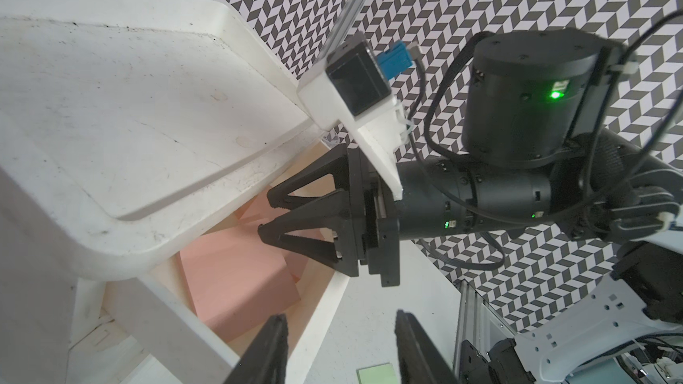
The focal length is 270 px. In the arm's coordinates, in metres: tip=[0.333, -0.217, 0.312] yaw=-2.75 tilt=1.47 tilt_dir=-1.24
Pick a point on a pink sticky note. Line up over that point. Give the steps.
Pink sticky note: pixel (240, 282)
Going straight down, the gripper lands at: (266, 383)
Offset right in the picture ≈ -0.010 m
Offset up in the picture ≈ 0.091 m
Picture right, in the arm's axes = (cos(yaw), sin(yaw)) = (cos(-2.75), sin(-2.75)) = (-0.924, -0.382)
Picture up, in the arm's axes = (-sin(yaw), cos(yaw)) = (0.382, -0.924)
Move = offset right × picture right + offset up × picture up = -0.010 × (-0.924, -0.382) + 0.091 × (0.382, -0.924) = (0.044, -0.080) m
New position = tip + move = (0.333, -0.217) + (0.044, -0.080) = (0.377, -0.297) m
Distance to move = √(0.044² + (-0.080)²) = 0.091 m
Lined up already (within 0.02 m)? 0.091 ≥ 0.02, so no
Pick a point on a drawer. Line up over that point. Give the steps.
Drawer: pixel (147, 302)
Going straight down, the gripper lands at: (266, 383)
Offset right in the picture ≈ -0.064 m
Offset up in the picture ≈ 0.031 m
Picture right, in the arm's axes = (cos(yaw), sin(yaw)) = (cos(-2.75), sin(-2.75)) = (-0.924, -0.382)
Picture up, in the arm's axes = (-sin(yaw), cos(yaw)) = (0.382, -0.924)
Move = offset right × picture right + offset up × picture up = -0.064 × (-0.924, -0.382) + 0.031 × (0.382, -0.924) = (0.071, -0.004) m
New position = tip + move = (0.333, -0.217) + (0.071, -0.004) = (0.404, -0.221) m
Distance to move = √(0.071² + (-0.004)²) = 0.071 m
Lined up already (within 0.02 m)? 0.071 ≥ 0.02, so no
